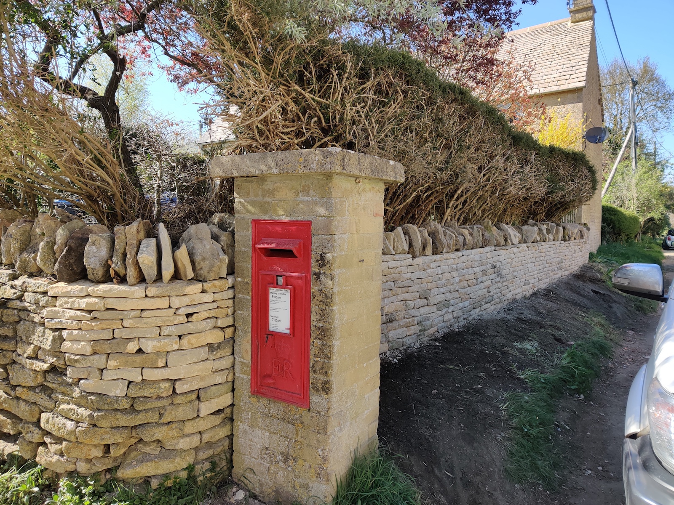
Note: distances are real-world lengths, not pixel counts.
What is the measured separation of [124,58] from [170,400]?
3.45m

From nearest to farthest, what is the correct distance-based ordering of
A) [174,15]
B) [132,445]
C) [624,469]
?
[624,469], [132,445], [174,15]

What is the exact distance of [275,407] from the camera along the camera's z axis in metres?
2.67

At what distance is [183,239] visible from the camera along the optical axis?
2855 mm

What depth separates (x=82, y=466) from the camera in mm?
2592

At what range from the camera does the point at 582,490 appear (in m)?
3.41

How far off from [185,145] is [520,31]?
1781cm

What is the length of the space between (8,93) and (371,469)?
368cm

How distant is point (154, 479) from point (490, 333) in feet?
14.7

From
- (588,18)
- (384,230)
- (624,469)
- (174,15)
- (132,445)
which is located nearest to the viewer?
(624,469)

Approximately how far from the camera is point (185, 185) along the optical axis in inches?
150

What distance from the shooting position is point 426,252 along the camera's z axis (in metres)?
5.01

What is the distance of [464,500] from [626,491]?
4.25 feet

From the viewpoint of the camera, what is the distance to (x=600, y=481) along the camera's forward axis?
11.6 ft

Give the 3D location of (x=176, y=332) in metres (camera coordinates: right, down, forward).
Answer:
(-1.04, 0.52, 2.60)

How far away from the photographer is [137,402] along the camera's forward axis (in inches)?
101

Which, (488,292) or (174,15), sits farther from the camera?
(488,292)

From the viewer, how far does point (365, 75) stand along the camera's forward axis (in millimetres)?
3844

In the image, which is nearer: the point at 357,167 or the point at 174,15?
the point at 357,167

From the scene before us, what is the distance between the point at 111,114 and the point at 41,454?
3036 mm

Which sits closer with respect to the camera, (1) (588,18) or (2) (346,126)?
(2) (346,126)

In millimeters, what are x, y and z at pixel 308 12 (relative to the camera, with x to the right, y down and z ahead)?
(-217, -1861, 3096)

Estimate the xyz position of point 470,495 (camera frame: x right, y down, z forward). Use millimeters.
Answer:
(1014, 1846, 3039)
